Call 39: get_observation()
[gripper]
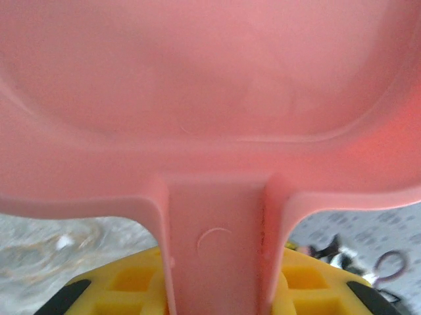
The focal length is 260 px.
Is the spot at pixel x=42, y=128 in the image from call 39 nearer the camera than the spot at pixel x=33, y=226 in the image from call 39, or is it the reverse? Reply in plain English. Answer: The spot at pixel x=42, y=128 in the image from call 39, it seems.
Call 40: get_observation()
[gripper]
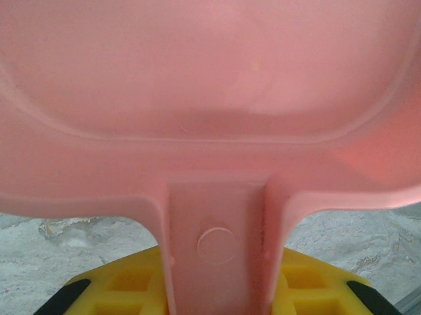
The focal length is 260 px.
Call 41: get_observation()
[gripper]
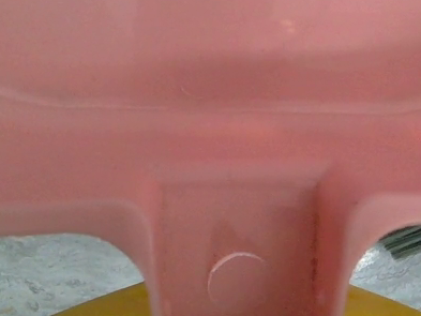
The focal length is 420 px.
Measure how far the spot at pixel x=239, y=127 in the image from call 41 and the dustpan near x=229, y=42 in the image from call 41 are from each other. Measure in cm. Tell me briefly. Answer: About 1.7 cm, straight-line.
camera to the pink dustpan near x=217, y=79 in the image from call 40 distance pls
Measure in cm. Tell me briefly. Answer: I'd estimate 7.8 cm.
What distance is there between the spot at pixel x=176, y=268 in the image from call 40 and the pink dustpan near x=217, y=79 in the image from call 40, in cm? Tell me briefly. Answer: Estimated: 5.4 cm.
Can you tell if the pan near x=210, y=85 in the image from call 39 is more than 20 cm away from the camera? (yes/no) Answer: No
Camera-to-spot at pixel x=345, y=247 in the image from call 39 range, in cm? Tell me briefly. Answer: Close to 37.0 cm.
